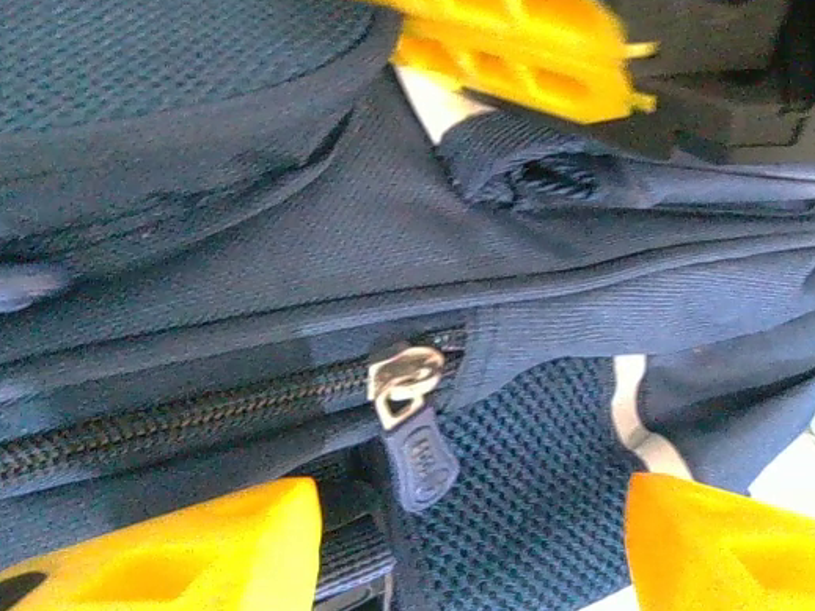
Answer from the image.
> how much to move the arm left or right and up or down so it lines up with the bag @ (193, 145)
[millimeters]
left 37 mm and up 53 mm
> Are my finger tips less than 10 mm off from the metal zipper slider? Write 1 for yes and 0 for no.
0
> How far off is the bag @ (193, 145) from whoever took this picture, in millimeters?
82 mm
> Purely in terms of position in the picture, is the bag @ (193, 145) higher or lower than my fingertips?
higher
